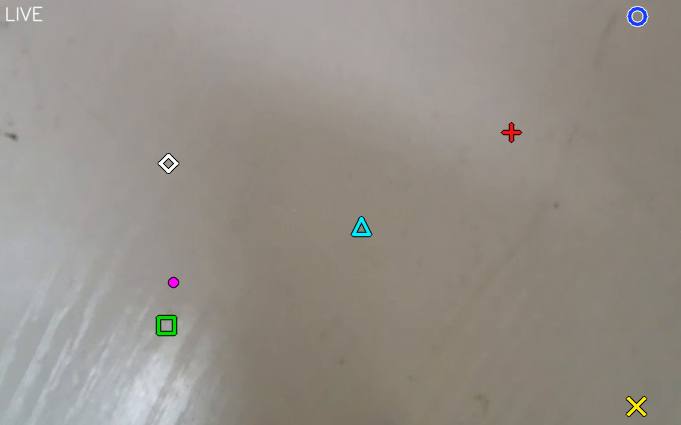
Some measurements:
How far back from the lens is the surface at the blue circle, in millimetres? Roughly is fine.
Depth: 86 mm.
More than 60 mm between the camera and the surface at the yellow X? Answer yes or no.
Yes.
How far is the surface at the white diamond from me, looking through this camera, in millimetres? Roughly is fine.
I'd say 89 mm.
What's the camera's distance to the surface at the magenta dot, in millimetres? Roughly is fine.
About 92 mm.
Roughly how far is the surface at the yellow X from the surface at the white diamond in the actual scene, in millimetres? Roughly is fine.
I get 84 mm.
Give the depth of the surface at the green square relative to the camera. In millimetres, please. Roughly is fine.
The surface at the green square sits about 94 mm away.
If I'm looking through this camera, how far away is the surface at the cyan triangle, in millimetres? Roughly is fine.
Approximately 92 mm.
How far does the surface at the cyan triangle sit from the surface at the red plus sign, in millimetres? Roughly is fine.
It comes to 27 mm.
